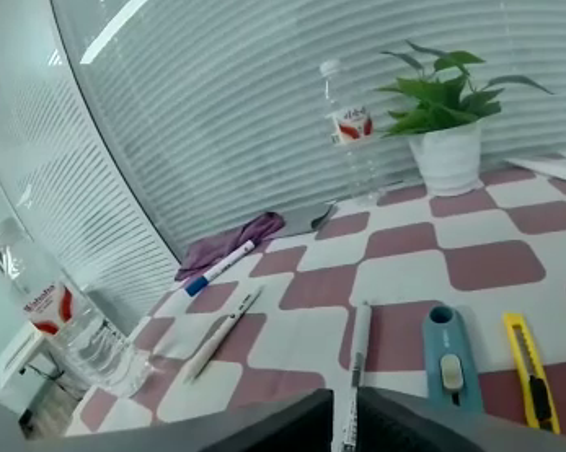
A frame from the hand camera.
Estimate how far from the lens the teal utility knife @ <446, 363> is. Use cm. approximately 10.4 centimetres
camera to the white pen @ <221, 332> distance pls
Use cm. approximately 25.6 centimetres
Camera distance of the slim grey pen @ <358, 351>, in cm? approximately 15.3 centimetres
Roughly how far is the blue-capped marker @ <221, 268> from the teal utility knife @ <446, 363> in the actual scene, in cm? approximately 37.5 centimetres
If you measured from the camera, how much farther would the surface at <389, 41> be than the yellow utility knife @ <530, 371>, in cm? approximately 28.2 centimetres
